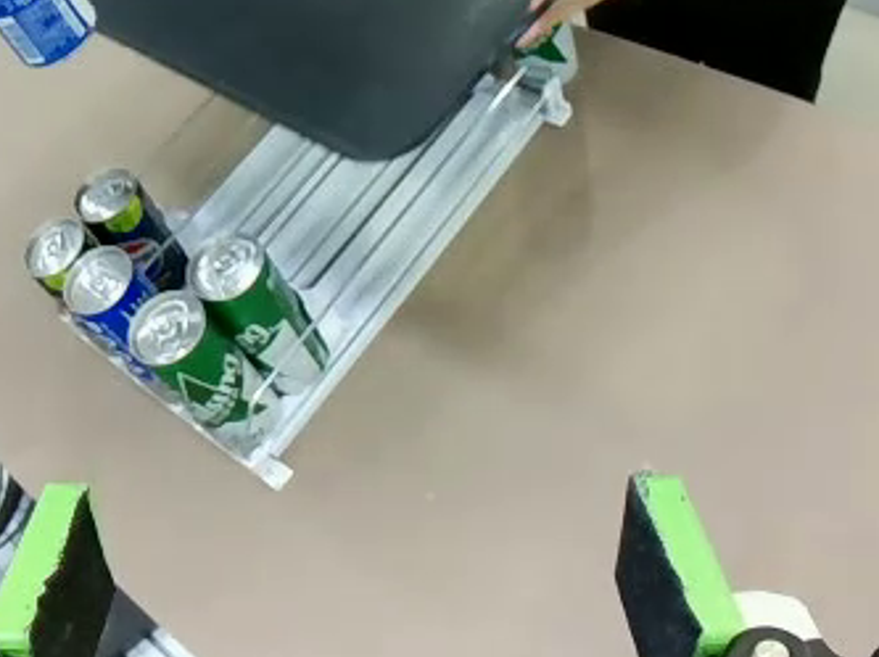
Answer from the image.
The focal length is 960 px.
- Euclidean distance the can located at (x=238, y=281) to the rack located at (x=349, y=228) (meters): 0.191
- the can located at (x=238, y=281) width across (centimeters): 4.7
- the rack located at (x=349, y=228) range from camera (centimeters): 75.3
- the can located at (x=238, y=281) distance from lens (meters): 0.574
